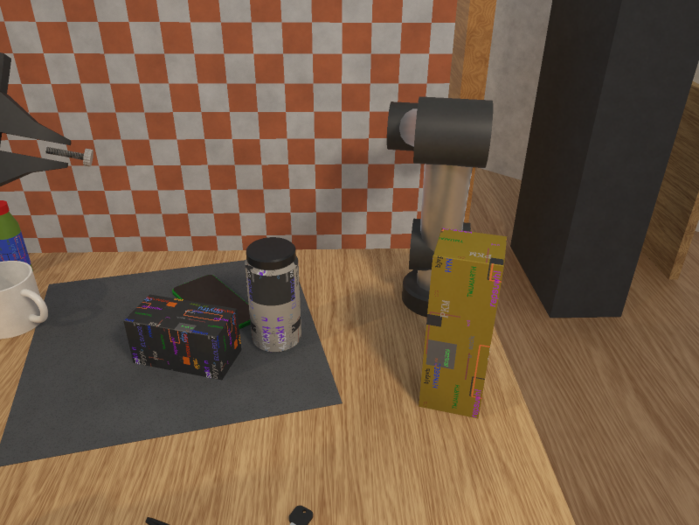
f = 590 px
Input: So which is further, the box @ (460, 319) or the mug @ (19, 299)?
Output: The more distant is the mug.
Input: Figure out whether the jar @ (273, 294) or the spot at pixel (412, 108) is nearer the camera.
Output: That would be the jar @ (273, 294).
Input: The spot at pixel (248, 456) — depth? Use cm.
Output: 66.4cm from the camera.
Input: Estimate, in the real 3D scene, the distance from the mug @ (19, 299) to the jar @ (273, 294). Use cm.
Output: It comes to 36.9cm.
